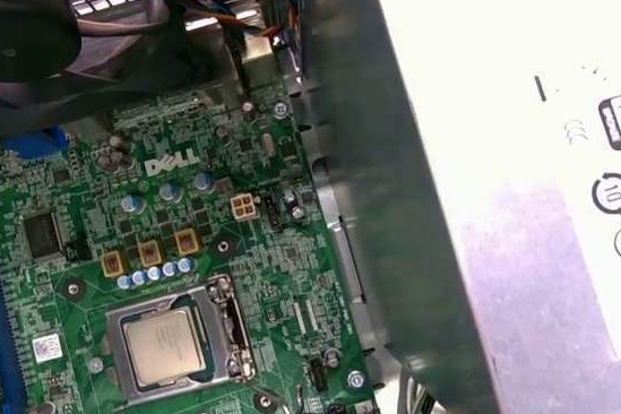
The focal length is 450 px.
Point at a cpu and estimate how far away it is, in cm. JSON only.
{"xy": [163, 347], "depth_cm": 20.6}
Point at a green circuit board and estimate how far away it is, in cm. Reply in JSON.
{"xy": [158, 309], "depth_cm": 20.9}
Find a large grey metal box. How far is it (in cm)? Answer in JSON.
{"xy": [497, 217], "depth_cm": 7.0}
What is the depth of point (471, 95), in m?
0.07
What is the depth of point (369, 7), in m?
0.08
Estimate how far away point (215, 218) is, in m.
0.21
